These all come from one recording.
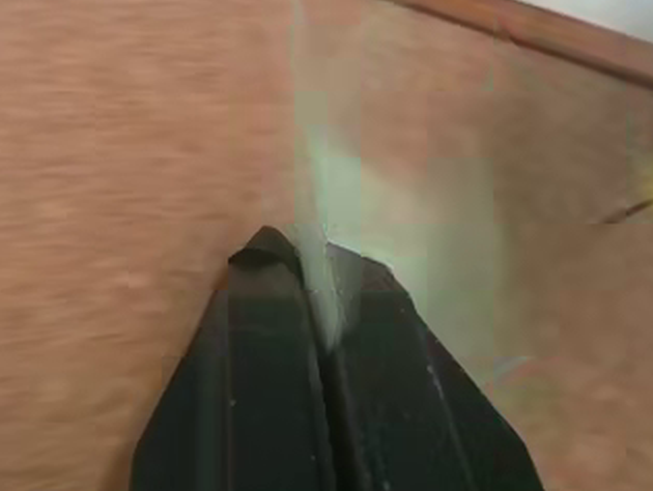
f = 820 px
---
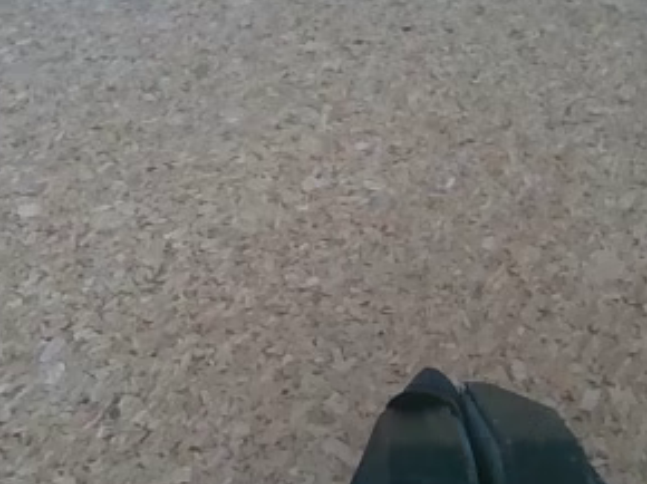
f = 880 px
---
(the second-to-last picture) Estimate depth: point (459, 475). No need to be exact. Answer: 65 millimeters
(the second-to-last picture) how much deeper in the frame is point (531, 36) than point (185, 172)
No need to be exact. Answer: 55 millimeters
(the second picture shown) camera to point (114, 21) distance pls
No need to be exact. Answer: 181 millimeters
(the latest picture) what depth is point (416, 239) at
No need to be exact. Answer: 132 millimeters
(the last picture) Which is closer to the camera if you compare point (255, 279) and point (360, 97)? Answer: point (255, 279)
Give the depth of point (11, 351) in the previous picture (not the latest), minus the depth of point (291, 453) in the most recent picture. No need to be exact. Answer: 30 millimeters
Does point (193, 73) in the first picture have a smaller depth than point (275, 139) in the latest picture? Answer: no
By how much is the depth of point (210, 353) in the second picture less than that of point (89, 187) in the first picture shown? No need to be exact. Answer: 46 millimeters
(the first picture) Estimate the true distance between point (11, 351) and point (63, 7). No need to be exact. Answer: 108 millimeters
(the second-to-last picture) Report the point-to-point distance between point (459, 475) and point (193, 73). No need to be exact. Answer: 150 millimeters
